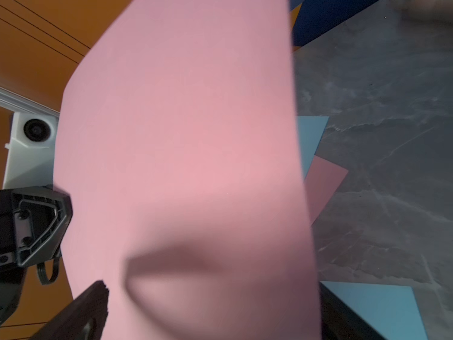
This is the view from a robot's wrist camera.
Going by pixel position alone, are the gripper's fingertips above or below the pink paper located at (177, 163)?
In the image, the gripper's fingertips are below the pink paper located at (177, 163).
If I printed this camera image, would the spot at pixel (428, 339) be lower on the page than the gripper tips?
Yes.
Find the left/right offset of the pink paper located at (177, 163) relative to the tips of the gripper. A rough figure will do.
I'd say 1 cm left.
